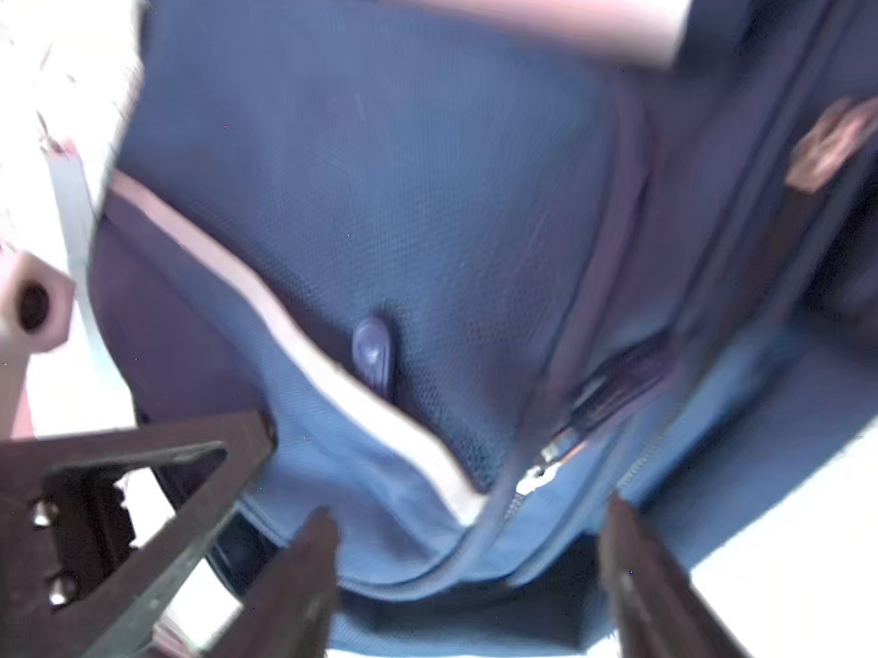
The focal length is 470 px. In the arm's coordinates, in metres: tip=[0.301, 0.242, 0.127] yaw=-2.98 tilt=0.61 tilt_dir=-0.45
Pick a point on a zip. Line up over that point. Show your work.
Zip: at (537, 479)
Going straight down, the gripper lands at: (522, 475)
Gap right in the picture: about 0.003 m
Gap up in the picture: about -0.002 m
Picture right, in the arm's axes = (cos(yaw), sin(yaw)) = (cos(-2.98), sin(-2.98)) = (-0.987, -0.161)
Picture up, in the arm's axes = (-sin(yaw), cos(yaw)) = (0.161, -0.987)
Move = gap right * picture right + gap up * picture up = 0.003 * (-0.987, -0.161) + (-0.002) * (0.161, -0.987) = (-0.003, 0.001) m
Target = tip + move = (0.301, 0.242) + (-0.003, 0.001) = (0.298, 0.243) m
Length of the move = sqrt((-0.003)^2 + 0.001^2) = 0.003 m
Lined up to begin with (within 0.02 m)? 0.003 < 0.02, so yes
